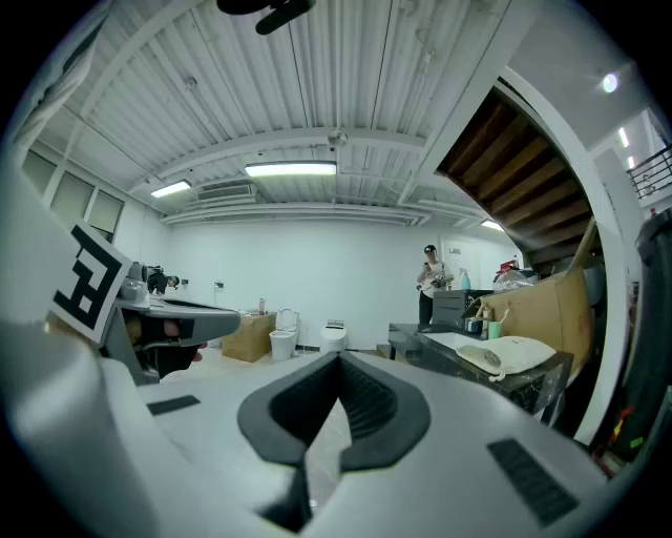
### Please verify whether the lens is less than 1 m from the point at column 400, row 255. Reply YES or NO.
NO

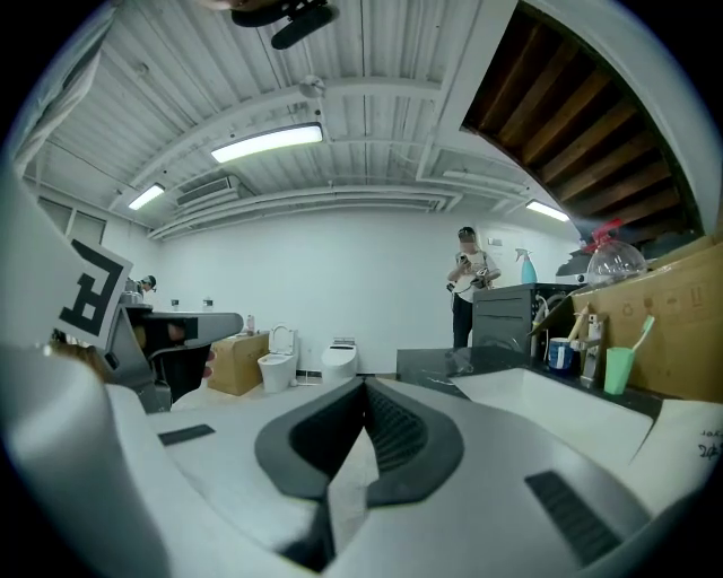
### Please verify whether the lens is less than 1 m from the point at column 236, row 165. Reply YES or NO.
NO

